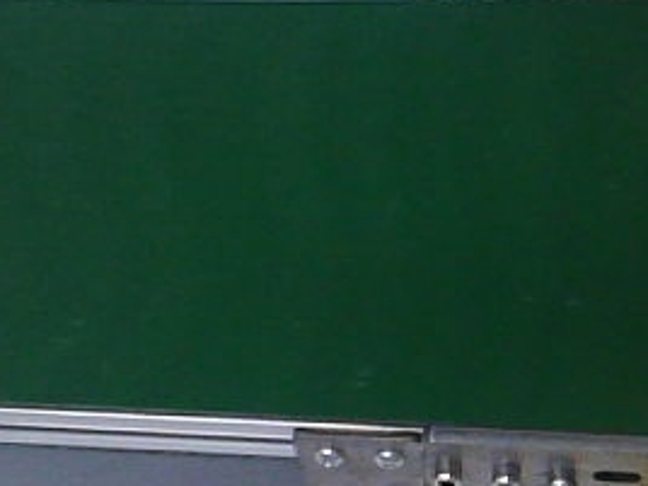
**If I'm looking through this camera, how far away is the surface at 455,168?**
The surface at 455,168 sits about 0.343 meters away.

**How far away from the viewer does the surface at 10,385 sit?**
Close to 0.314 meters.

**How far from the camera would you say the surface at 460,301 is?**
Close to 0.318 meters.

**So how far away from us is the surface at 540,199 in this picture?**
0.335 meters, roughly.

